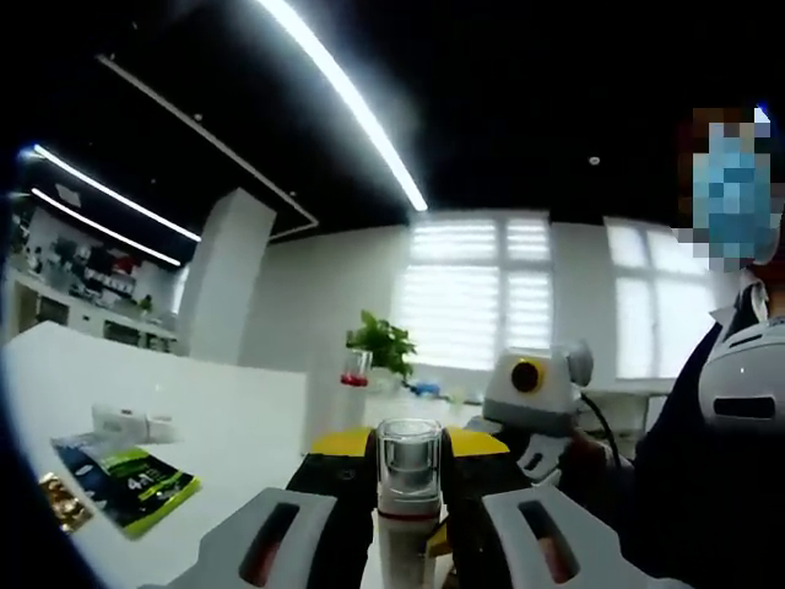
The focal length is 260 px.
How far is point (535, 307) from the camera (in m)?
2.33
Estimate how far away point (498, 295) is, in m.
2.48
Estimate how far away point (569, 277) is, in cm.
222.6
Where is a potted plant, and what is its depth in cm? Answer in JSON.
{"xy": [380, 338], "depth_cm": 113.0}
